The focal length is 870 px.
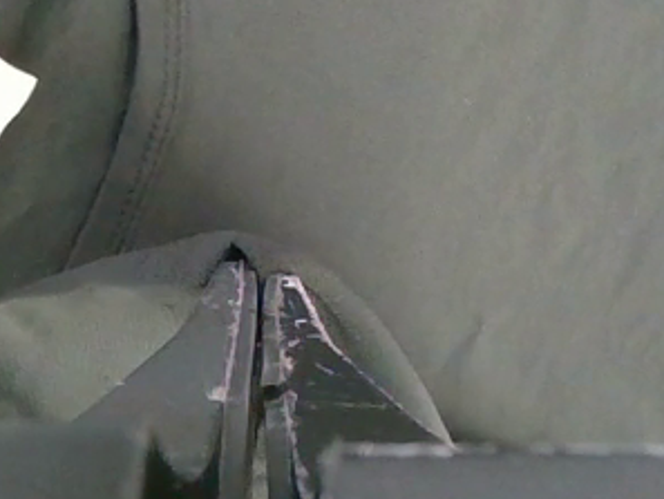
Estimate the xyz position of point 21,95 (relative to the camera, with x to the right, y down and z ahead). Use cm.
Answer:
(-8.0, -4.0, 21.7)

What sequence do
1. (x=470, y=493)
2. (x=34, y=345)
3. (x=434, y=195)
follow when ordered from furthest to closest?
(x=434, y=195) > (x=34, y=345) > (x=470, y=493)

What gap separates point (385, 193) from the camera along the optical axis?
26.9cm

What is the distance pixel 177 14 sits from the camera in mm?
228

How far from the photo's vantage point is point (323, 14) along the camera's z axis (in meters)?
0.244

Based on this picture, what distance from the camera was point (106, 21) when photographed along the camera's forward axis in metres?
0.221

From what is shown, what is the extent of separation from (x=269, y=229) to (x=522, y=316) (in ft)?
0.330

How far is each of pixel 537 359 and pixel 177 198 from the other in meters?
0.145

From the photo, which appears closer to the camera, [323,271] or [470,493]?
[470,493]

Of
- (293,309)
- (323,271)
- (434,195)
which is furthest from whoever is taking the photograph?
(434,195)

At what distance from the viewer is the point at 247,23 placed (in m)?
0.236

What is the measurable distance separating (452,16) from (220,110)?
0.077m

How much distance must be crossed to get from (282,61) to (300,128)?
0.020 meters

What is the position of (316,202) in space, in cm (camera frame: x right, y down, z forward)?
(-0.5, -1.4, 26.1)

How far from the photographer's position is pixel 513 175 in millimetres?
287

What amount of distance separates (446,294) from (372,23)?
0.092 metres

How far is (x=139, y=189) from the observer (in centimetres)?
23.7

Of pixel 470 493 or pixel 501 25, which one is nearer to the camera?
pixel 470 493

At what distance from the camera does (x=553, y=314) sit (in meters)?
0.311

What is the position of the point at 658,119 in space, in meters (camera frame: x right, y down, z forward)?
(0.112, -0.045, 0.305)

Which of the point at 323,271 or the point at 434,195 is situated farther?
the point at 434,195

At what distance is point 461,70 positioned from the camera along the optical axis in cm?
26.8
